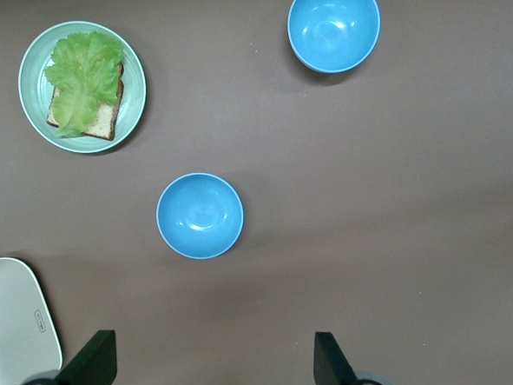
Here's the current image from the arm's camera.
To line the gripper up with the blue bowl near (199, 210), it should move 0.06 m left and 0.03 m up.
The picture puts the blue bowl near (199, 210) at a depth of 0.57 m.
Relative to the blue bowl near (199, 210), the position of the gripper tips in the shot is lower.
